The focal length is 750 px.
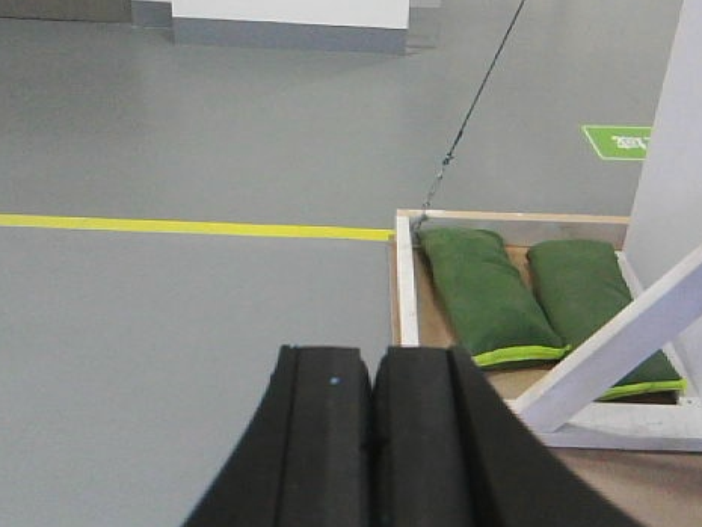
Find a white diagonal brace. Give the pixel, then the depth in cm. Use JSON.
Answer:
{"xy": [675, 304], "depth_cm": 111.0}

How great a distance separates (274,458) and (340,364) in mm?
24

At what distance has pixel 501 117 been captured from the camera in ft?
8.259

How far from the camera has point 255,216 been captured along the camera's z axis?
1.941 meters

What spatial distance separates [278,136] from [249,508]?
7.592 ft

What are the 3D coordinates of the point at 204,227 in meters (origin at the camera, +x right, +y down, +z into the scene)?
(-0.368, -0.092, 1.895)

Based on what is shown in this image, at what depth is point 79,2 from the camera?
3.277m

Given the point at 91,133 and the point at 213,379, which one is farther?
the point at 91,133

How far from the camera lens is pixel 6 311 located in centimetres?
160.2

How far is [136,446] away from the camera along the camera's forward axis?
130.5 centimetres

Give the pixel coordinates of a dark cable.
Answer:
[494, 62]

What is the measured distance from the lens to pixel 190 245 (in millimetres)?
1820

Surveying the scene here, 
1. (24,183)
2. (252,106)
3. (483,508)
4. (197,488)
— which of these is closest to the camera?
(483,508)

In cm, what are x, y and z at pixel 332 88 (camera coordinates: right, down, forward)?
(-6.7, -64.3, 271.0)

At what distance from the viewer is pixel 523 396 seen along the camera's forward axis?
126.1 cm

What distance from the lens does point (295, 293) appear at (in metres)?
1.666

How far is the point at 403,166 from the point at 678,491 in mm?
1227

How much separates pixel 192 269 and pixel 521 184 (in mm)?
964

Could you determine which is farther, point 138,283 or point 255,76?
point 255,76
